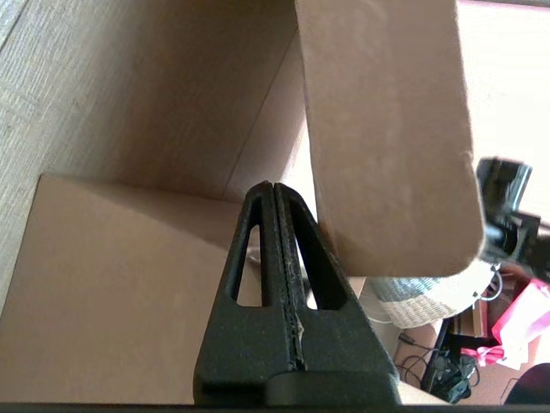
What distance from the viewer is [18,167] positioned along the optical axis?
18.7 cm

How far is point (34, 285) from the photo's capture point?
0.619ft

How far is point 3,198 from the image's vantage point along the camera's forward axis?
18.3 centimetres

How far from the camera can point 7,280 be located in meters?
0.195

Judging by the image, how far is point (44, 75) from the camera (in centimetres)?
19.2

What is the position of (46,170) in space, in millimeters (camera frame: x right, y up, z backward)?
(-133, 21, -205)

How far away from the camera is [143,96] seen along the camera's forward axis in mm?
259

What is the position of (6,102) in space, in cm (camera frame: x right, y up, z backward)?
(-13.5, 5.2, -17.4)

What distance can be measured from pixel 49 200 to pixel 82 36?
98mm

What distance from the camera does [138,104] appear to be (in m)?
0.257

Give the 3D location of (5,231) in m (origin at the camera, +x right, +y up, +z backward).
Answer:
(-0.146, -0.013, -0.188)

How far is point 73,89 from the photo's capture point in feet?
0.691

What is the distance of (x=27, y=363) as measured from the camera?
7.16 inches
